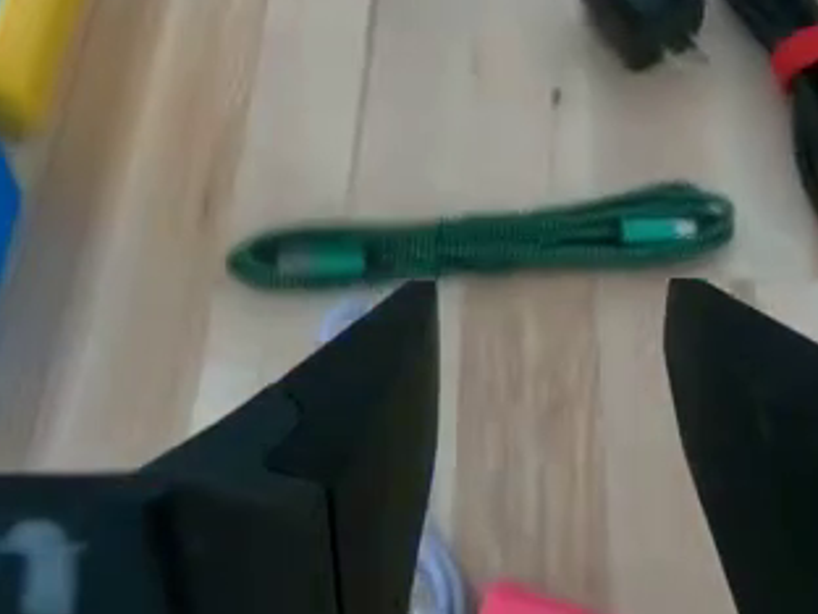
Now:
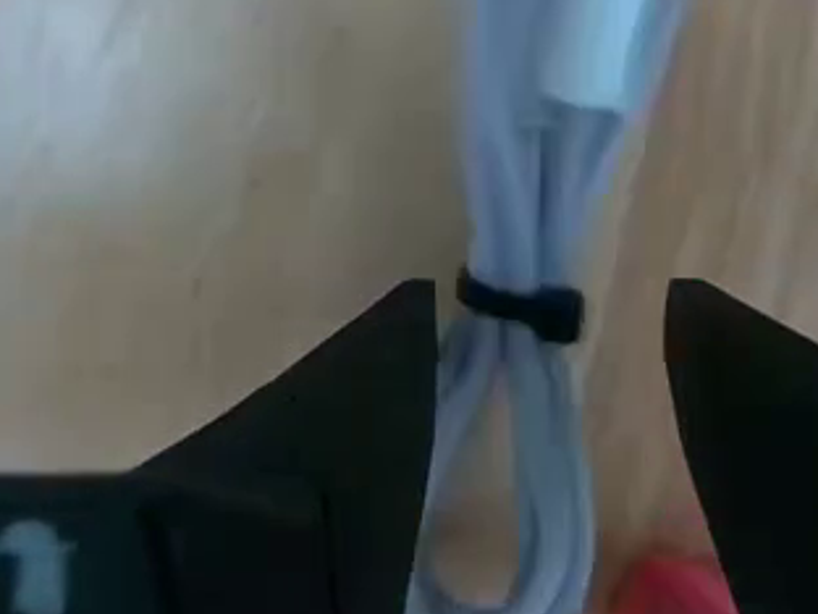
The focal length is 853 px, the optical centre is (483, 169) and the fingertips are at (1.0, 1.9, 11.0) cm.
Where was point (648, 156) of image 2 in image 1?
[459, 422]
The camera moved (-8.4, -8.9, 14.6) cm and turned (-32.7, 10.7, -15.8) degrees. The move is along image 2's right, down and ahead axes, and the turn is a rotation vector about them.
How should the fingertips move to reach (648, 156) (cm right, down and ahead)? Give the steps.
In image 1: (459, 422)
Lens distortion: small
Without the rotation = (459, 422) rotated by (32.7, -10.7, 15.8) degrees = (293, -114)
Shift in x = 293 - 648 = -355 px
Pixels from centre = 293 - 483 = -190 px
Depth = (focal length * move right - pixels from centre * move ahead) / shift = (853 * (-8.4) - (-190) * 14.6) / (-355) = (-7165.2 - (-2774)) / (-355) = -4391.2 / (-355) = 12.4 cm
Right of the camera = (x - centre x) * depth / focal length = (648 - 483) * 12.4 / 853 = 2.4 cm
Down from the camera = (y - centre y) * depth / focal length = (156 - 169) * 12.4 / 853 = -0.2 cm
From the fingertips = (right, down, depth) - fingertips = (2.4, -0.2, 12.4) - (1.0, 1.9, 11.0) = (1.4, -2.1, 1.4) cm
Is that point where the fingertips would close? no
